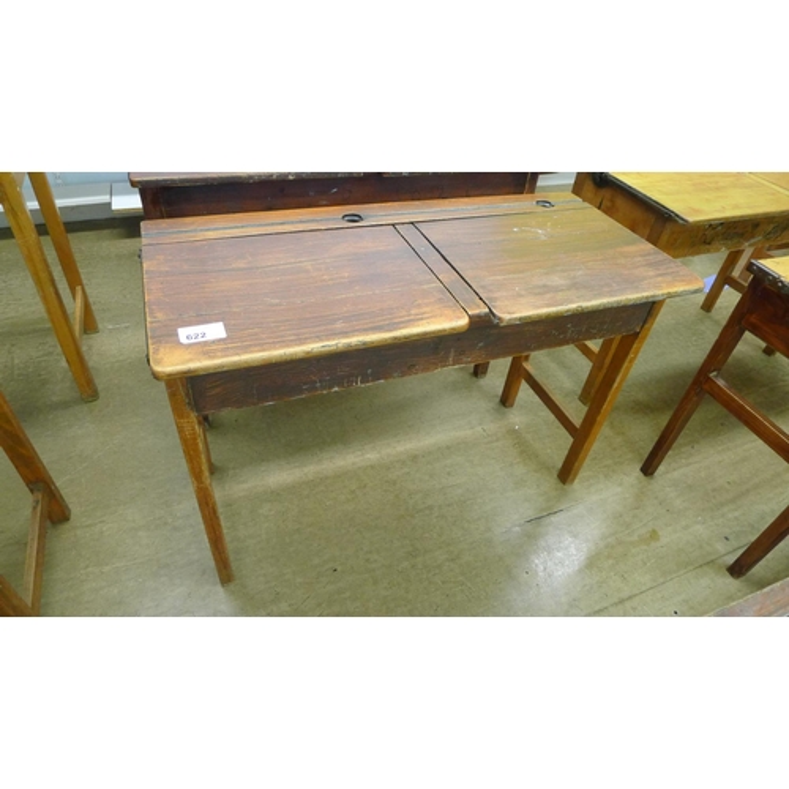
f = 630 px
length estimate for the wooden table at x=384, y=303 (mm): 1060
the desk lid at x=287, y=299 overall length (mm): 547
the wooden table at x=384, y=303 camera distance (mm): 1150
lens-to-desk lid at x=287, y=299 distance (mm): 1141
